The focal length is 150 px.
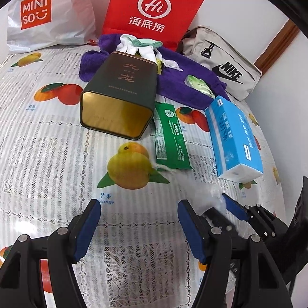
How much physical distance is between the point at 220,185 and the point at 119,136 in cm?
17.4

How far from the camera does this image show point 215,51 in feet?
1.185

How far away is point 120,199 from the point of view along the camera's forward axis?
146mm

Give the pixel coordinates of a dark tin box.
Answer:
(118, 95)

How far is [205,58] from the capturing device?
37.5 centimetres

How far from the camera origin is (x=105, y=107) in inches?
5.55

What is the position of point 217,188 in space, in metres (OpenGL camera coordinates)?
(0.101, -0.052, -0.211)

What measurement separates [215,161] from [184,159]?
7.3 centimetres

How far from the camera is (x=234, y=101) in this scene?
45.9 cm

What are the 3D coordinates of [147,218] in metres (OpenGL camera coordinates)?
(-0.006, -0.070, -0.148)

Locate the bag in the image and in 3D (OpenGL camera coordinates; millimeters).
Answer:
(210,194), at (85, -58, -198)

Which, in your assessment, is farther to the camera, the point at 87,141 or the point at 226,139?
the point at 226,139

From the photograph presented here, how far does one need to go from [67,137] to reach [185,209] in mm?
153

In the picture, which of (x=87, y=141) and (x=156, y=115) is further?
(x=156, y=115)

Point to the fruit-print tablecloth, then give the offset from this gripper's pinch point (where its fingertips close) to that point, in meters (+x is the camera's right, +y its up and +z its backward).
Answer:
(23, 166), offset (-0.132, 0.033, 0.013)

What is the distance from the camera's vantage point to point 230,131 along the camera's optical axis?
218mm

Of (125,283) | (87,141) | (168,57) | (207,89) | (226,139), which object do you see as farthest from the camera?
(168,57)

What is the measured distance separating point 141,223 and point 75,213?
7.0 centimetres

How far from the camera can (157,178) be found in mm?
178

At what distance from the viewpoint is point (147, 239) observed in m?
0.137
